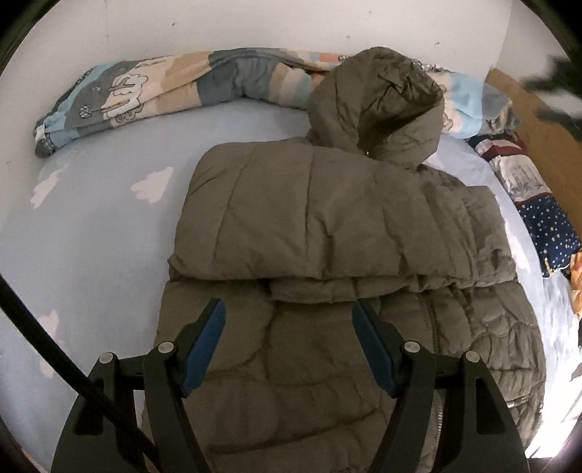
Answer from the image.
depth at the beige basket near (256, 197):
no beige basket in view
pixel of the rolled patchwork-print duvet:
(175, 87)
the point at (370, 112) or the point at (293, 360) in front:
the point at (293, 360)
hood pixel:
(345, 109)
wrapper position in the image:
not visible
